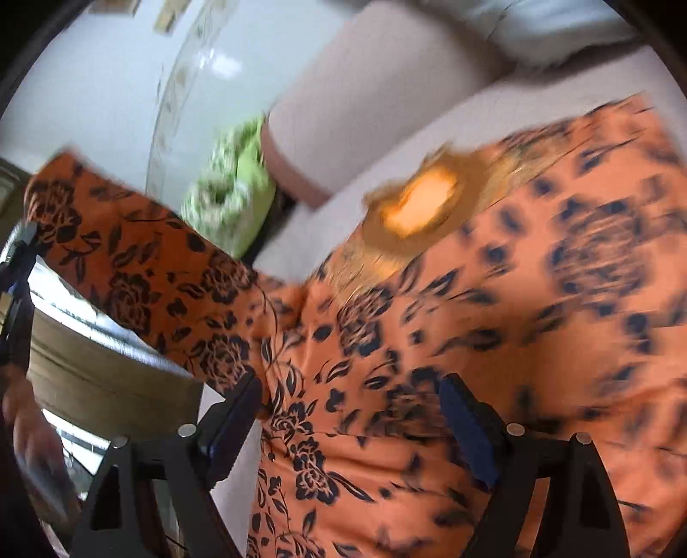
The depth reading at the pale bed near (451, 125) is 26 centimetres.
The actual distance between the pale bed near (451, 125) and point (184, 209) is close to 53 centimetres.
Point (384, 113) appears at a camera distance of 34 centimetres.
